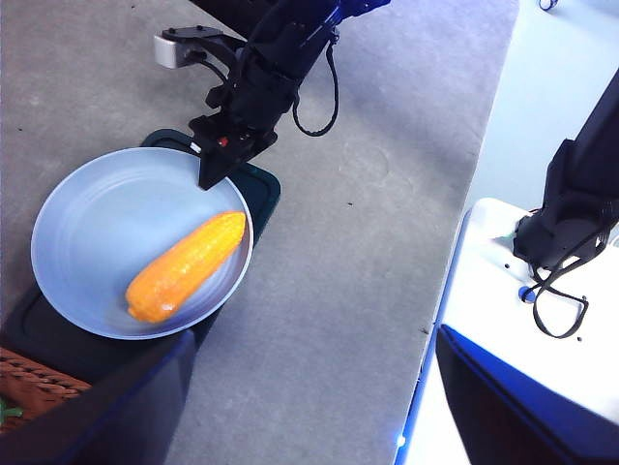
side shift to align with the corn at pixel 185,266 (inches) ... left by 4.8
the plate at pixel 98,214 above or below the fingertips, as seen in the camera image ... above
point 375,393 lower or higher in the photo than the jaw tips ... lower
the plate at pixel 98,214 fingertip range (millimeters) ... 400
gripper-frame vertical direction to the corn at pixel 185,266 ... down
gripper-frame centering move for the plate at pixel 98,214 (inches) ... left by 8.8, down by 2.7
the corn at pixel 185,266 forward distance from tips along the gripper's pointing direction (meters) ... 0.261
